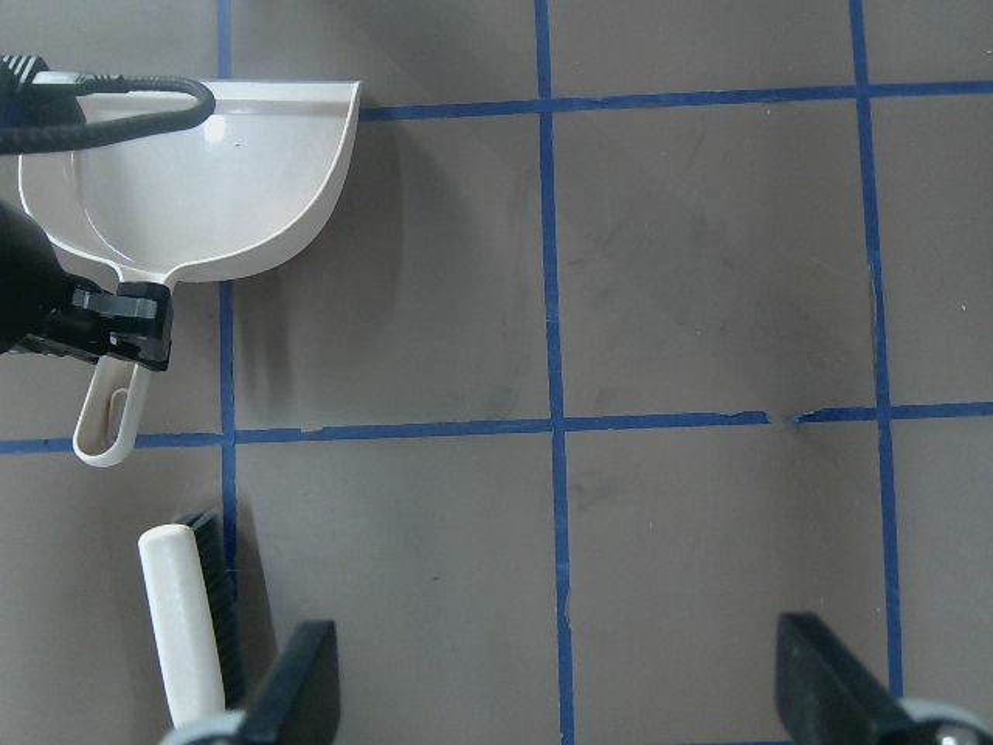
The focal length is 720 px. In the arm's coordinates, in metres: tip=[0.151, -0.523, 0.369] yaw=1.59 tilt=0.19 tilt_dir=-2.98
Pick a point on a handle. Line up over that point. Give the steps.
Handle: at (109, 422)
Going straight down, the gripper lands at: (533, 500)
Gap right in the image ≈ -0.265 m
Gap up in the image ≈ 0.060 m
Image right, in the arm's axes = (cos(yaw), sin(yaw)) = (cos(1.59), sin(1.59)) = (-0.019, 1.000)
Image up, in the arm's axes = (-sin(yaw), cos(yaw)) = (-1.000, -0.019)
Move = gap right · image right + gap up · image up = -0.265 · (-0.019, 1.000) + 0.060 · (-1.000, -0.019) = (-0.055, -0.266) m
Target = tip + move = (0.151, -0.523) + (-0.055, -0.266) = (0.096, -0.789) m
Distance to move = √((-0.055)² + (-0.266)²) = 0.272 m
Already lined up (within 0.02 m)? 0.272 ≥ 0.02, so no
